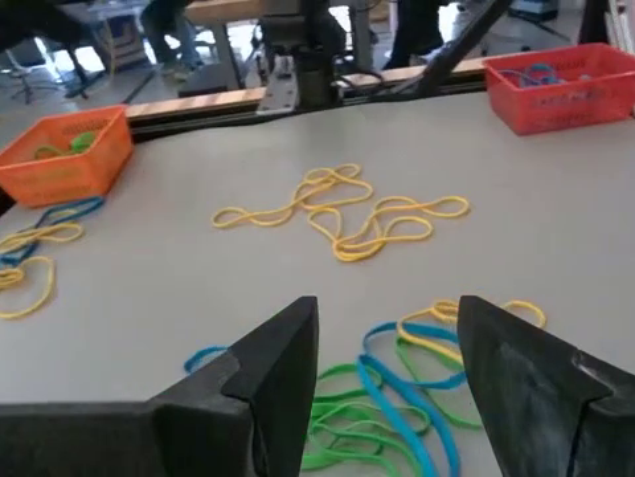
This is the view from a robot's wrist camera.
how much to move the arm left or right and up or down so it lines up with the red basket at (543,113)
0.196 meters to the right / 0.030 meters up
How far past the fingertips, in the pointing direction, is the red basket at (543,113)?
roughly 0.378 meters
